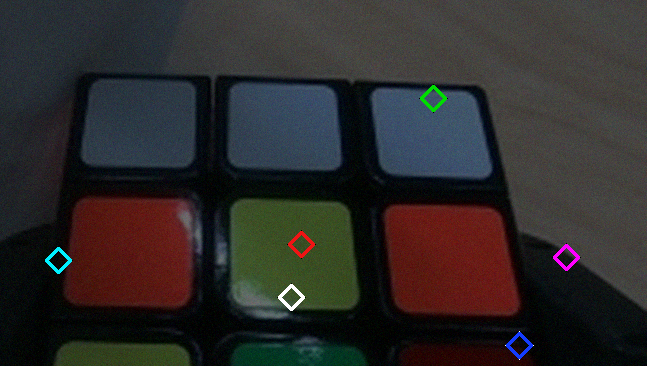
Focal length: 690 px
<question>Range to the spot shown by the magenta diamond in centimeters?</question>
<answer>Approx. 9.5 centimetres.</answer>
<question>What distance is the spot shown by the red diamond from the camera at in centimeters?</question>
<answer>Approx. 8.6 centimetres.</answer>
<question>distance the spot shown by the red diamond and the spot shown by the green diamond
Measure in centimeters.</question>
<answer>Approx. 3.2 centimetres.</answer>
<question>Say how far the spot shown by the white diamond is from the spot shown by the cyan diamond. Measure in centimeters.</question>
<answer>Approx. 2.9 centimetres.</answer>
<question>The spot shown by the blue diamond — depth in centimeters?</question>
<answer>Approx. 8.2 centimetres.</answer>
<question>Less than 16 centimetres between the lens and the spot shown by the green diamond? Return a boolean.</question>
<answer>True</answer>
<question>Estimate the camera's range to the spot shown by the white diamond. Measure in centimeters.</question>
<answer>Approx. 8.1 centimetres.</answer>
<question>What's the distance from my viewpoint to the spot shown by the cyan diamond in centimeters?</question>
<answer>Approx. 7.9 centimetres.</answer>
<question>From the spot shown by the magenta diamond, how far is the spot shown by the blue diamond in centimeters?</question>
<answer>Approx. 1.8 centimetres.</answer>
